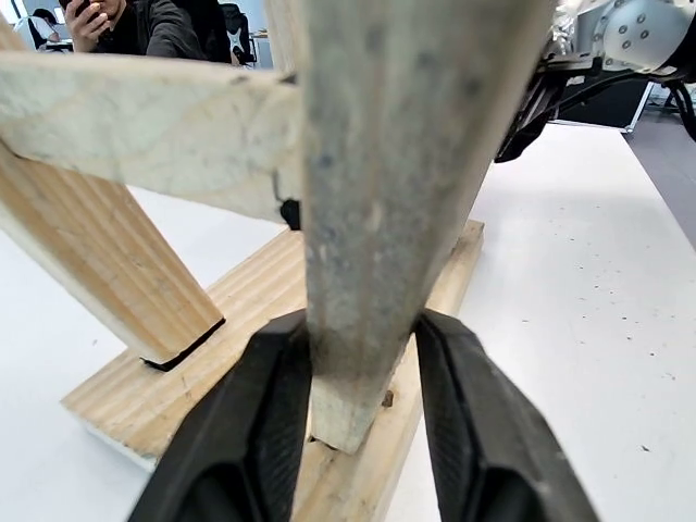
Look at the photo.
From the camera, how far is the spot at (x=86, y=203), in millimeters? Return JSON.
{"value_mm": 107}
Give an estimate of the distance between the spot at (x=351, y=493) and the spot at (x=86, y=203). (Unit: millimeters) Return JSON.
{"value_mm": 130}
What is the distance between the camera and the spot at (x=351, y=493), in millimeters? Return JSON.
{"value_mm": 113}
